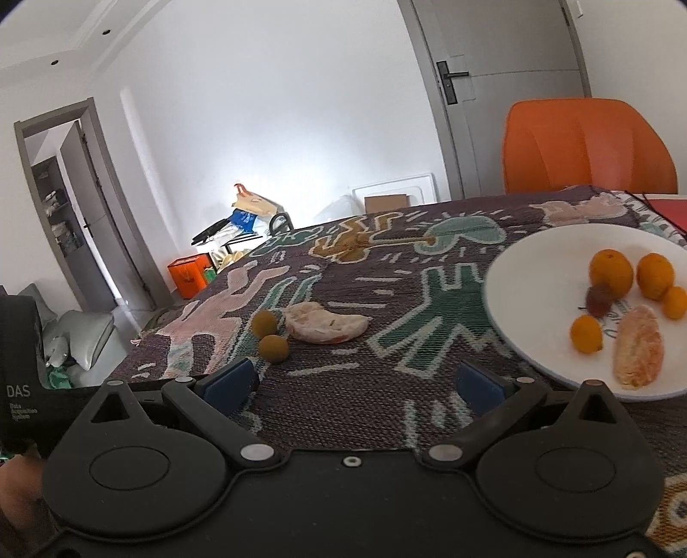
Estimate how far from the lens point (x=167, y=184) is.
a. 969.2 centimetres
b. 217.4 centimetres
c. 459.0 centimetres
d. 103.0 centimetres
b.
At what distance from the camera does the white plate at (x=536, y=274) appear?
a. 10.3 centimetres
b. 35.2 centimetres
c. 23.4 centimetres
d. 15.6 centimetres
c.
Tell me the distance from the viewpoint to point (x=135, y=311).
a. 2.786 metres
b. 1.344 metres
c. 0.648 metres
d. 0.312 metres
a.
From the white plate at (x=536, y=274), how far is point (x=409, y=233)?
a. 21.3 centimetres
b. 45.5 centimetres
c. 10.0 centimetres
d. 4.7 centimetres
a.
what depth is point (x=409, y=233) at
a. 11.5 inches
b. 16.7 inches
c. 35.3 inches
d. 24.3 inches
b.
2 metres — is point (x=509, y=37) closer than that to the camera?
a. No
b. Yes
b.
